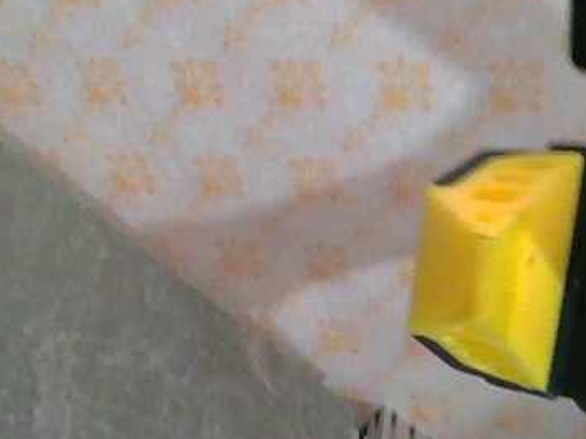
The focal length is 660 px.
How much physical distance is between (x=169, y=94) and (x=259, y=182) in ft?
0.396

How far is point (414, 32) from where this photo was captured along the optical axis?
0.573 m

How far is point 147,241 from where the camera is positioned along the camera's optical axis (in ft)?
2.328

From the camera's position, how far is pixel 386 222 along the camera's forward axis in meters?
0.656

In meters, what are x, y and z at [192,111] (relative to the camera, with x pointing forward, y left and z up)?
(0.636, 0.096, 0.103)

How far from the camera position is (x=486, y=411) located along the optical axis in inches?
29.10

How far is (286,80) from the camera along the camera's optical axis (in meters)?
0.609

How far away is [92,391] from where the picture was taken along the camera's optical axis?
503mm

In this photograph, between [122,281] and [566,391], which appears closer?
[566,391]

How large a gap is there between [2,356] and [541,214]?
1.438ft

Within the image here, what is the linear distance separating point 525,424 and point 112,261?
493 mm

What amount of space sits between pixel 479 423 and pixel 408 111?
14.93 inches

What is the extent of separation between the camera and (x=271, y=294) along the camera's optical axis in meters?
0.715

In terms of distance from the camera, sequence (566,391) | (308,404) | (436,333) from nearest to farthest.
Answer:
1. (436,333)
2. (566,391)
3. (308,404)

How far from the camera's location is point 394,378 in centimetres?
73.9

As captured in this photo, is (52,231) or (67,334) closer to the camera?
(67,334)

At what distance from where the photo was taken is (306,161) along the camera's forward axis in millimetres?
640

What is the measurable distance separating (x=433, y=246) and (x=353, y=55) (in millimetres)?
473

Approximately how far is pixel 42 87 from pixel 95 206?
0.131 m

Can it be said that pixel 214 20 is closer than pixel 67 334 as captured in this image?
No

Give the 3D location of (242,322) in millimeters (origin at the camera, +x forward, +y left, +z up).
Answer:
(691, 53, -110)

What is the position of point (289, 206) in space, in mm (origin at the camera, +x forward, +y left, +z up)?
(664, 4, 13)

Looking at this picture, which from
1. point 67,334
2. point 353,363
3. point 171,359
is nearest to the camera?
point 67,334
